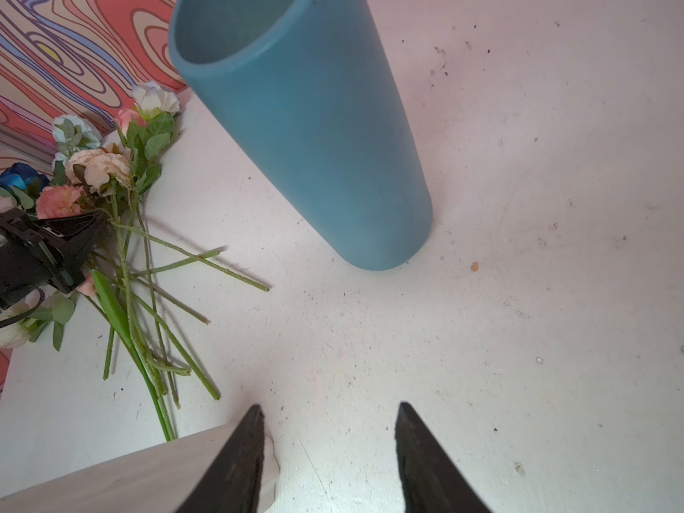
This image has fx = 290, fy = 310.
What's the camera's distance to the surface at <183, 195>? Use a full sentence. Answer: The estimated depth of the surface at <183, 195> from the camera is 43.1 centimeters.
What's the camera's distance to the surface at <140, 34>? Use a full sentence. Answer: The estimated depth of the surface at <140, 34> from the camera is 45.4 centimeters.
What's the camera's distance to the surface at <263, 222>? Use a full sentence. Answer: The estimated depth of the surface at <263, 222> from the camera is 35.6 centimeters.
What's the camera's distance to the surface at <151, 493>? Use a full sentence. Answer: The estimated depth of the surface at <151, 493> from the camera is 17.0 centimeters.
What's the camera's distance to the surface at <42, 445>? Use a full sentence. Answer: The estimated depth of the surface at <42, 445> from the camera is 40.7 centimeters.
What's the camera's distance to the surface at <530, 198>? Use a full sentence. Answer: The estimated depth of the surface at <530, 198> from the camera is 25.2 centimeters.
